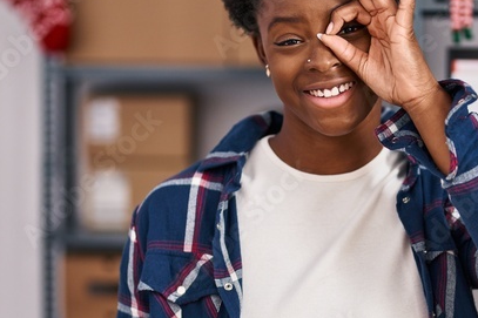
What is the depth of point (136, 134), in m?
2.615
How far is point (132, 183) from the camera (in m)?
2.625
